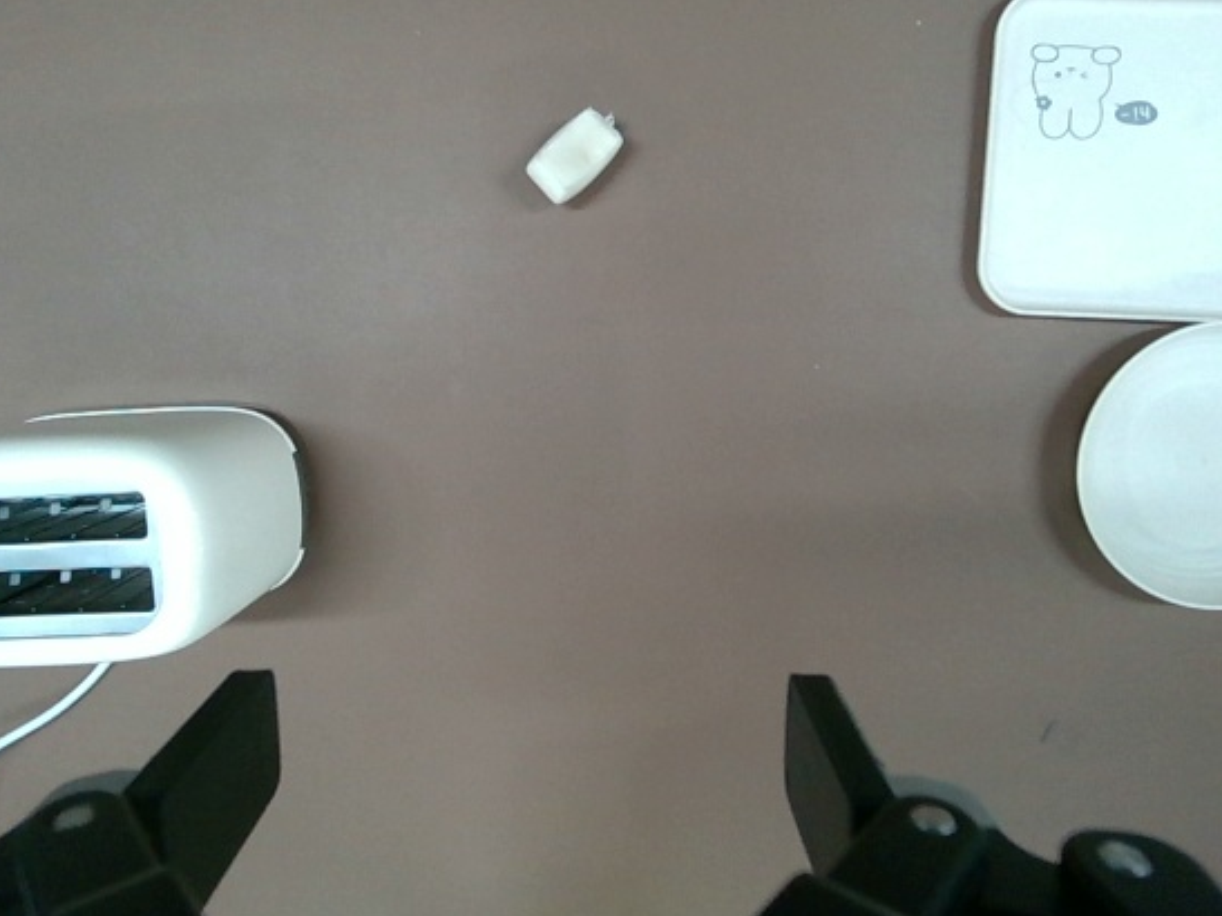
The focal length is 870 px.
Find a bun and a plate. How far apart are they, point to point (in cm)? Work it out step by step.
Bun: pixel (575, 157), depth ≈ 58.4 cm
Plate: pixel (1198, 492), depth ≈ 60.7 cm
Offset in the image plane ≈ 49.7 cm
Depth offset = 60.7 - 58.4 = 2.3 cm
Total distance = √(offset in the image plane² + depth offset²) = √(49.7² + 2.3²) = 49.8 cm
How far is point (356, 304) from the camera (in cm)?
62.0
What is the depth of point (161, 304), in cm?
62.4
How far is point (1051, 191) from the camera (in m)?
0.593
